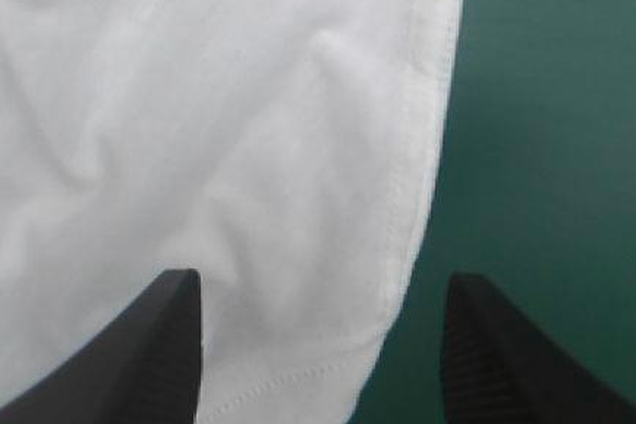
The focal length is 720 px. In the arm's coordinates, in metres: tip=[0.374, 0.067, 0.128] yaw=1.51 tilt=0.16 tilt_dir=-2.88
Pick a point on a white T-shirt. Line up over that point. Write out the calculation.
White T-shirt: at (151, 41)
Going straight down, the gripper lands at: (329, 234)
Error right in the picture ≈ -0.041 m
Error up in the picture ≈ 0.043 m
Picture right, in the arm's axes = (cos(yaw), sin(yaw)) = (cos(1.51), sin(1.51)) = (0.061, 0.998)
Picture up, in the arm's axes = (-sin(yaw), cos(yaw)) = (-0.998, 0.061)
Move = error right × picture right + error up × picture up = -0.041 × (0.061, 0.998) + 0.043 × (-0.998, 0.061) = (-0.045, -0.038) m
New position = tip + move = (0.374, 0.067) + (-0.045, -0.038) = (0.329, 0.029) m
Length of the move = √((-0.045)² + (-0.038)²) = 0.059 m
Lined up before the move (within 0.02 m)? 0.059 ≥ 0.02, so no
